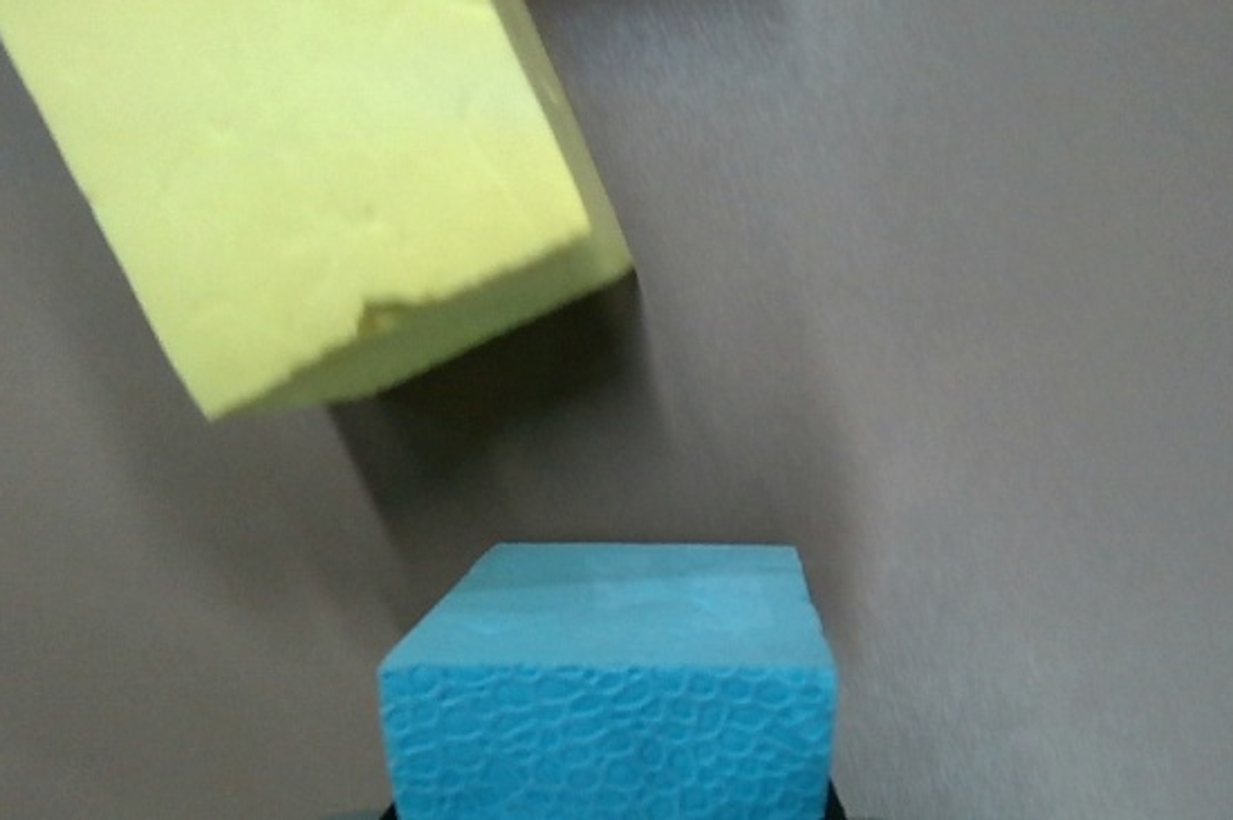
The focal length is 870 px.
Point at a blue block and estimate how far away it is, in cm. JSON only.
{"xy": [606, 713], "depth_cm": 11.0}
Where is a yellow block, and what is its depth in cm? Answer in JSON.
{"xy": [312, 124], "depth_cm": 10.6}
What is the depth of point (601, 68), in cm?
16.1
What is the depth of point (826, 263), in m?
0.164
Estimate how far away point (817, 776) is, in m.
0.112
